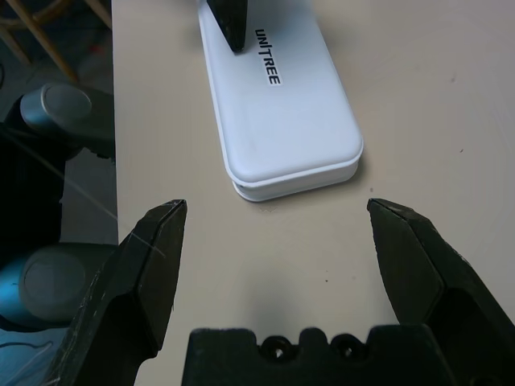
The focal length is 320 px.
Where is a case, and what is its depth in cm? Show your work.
Location: (282, 112)
Endpoints: (213, 104), (339, 80)
Apparent size = sqrt((339 - 213)**2 + (104 - 80)**2) = 128 px
Real size ~ 8.4 cm
Distance = focal length * real size / apparent size = 320 * 8.4 / 128 = 21.0 cm
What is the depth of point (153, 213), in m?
0.105
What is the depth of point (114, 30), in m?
0.282
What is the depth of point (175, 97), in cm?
24.7
